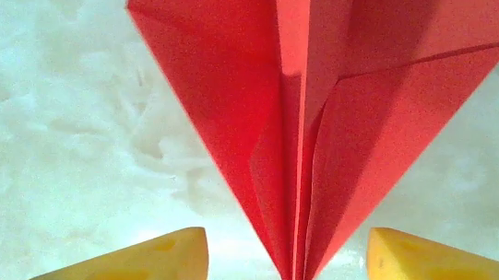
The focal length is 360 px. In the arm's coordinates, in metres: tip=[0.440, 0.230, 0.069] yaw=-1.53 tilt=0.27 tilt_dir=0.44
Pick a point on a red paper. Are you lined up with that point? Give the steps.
Red paper: pixel (321, 22)
Spot straight below the gripper: (298, 188)
Gap right in the picture: about 0.007 m
Gap up in the picture: about 0.057 m
Picture right, in the arm's axes = (cos(yaw), sin(yaw)) = (cos(-1.53), sin(-1.53)) = (0.041, -0.999)
Picture up, in the arm's axes = (-sin(yaw), cos(yaw)) = (0.999, 0.041)
Move = gap right * picture right + gap up * picture up = 0.007 * (0.041, -0.999) + 0.057 * (0.999, 0.041) = (0.057, -0.005) m
Goal = tip + move = (0.440, 0.230) + (0.057, -0.005) = (0.497, 0.225) m
Distance to move = sqrt(0.057^2 + (-0.005)^2) = 0.057 m
Lined up (within 0.02 m)? 0.057 >= 0.02, so no
